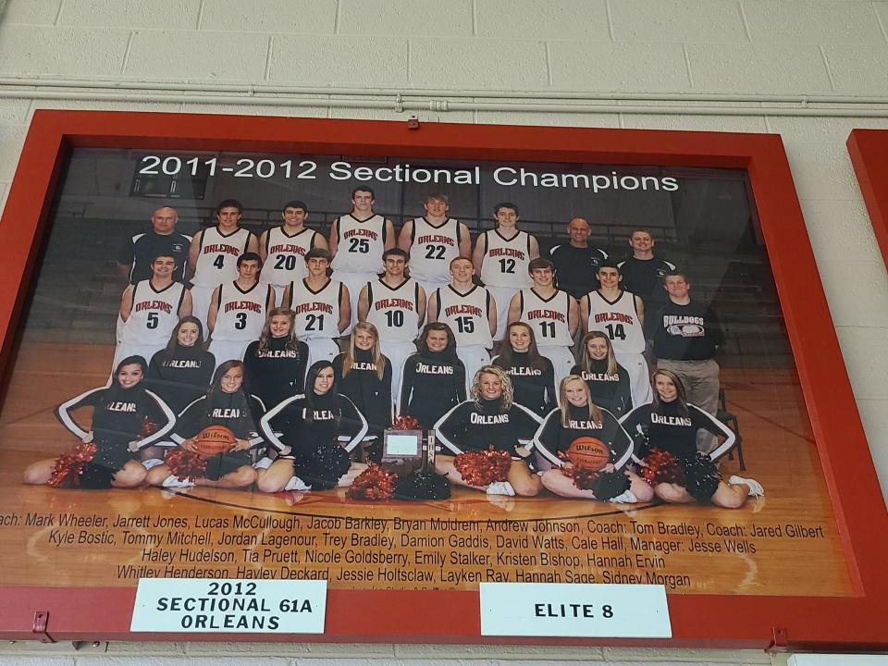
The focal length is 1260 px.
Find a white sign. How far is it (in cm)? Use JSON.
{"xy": [229, 606], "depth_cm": 281.2}
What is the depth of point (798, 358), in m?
3.195
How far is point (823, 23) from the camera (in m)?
3.869
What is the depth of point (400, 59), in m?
3.736
